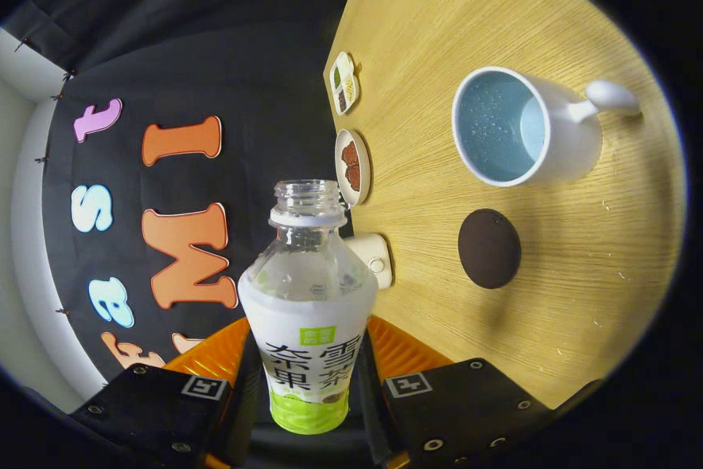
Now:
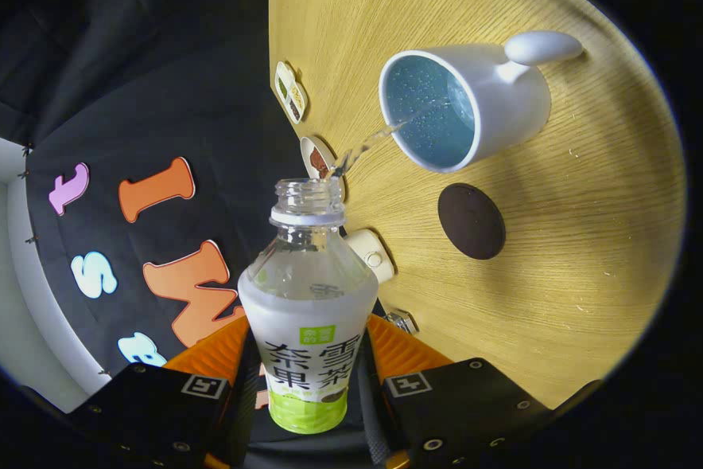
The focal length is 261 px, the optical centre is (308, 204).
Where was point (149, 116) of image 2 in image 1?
[198, 71]
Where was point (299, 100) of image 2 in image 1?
[350, 93]
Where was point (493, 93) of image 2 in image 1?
[562, 126]
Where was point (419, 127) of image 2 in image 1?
[479, 141]
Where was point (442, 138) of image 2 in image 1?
[497, 156]
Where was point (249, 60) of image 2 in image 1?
[313, 43]
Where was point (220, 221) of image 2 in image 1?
[235, 187]
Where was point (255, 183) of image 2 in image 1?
[280, 160]
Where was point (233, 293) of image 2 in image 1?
[225, 266]
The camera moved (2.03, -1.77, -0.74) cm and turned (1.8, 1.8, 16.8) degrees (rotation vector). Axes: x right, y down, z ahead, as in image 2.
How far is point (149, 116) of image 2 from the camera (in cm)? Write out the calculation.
Same point in image 1: (198, 71)
Lens distortion: too large to triangulate
Estimated depth ≈ 83.6 cm
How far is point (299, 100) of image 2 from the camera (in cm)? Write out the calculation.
Same point in image 1: (350, 93)
Lens distortion: too large to triangulate
Estimated depth ≈ 58.2 cm
